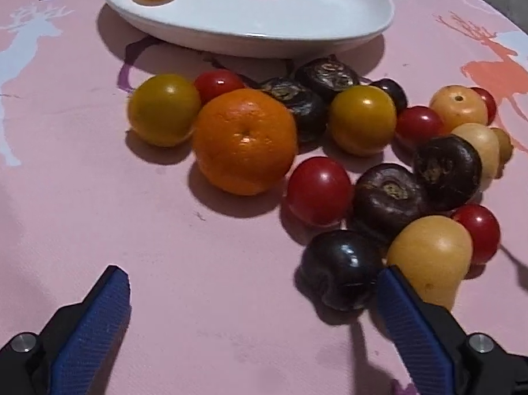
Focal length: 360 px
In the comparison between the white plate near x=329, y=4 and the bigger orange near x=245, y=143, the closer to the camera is the bigger orange.
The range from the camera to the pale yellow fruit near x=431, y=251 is 11.4 centimeters.
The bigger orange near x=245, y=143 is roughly 4.6 centimeters across.
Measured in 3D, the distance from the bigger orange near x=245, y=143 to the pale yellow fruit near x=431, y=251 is 8.4 centimeters.
